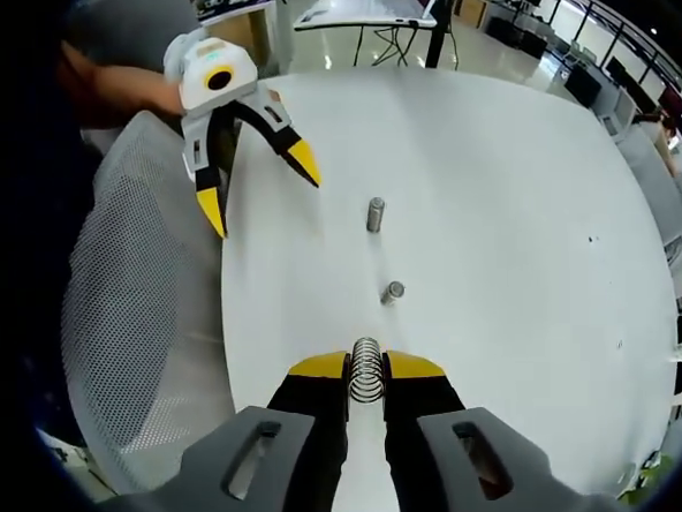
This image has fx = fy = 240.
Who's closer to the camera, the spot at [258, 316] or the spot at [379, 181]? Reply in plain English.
Going with the spot at [258, 316].

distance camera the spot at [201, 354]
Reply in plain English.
I'd estimate 9.3 in.

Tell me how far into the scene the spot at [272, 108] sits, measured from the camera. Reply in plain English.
It's 8.1 in away.

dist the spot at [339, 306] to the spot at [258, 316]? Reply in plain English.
About 3.6 in, straight-line.

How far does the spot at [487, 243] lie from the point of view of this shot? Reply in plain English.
The camera is 10.7 in from the spot at [487, 243].

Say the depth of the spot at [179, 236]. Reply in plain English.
It's roughly 10.0 in from the lens.

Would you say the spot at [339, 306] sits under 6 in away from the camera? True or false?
false

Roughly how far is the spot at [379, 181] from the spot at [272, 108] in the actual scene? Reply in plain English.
approx 6.5 in

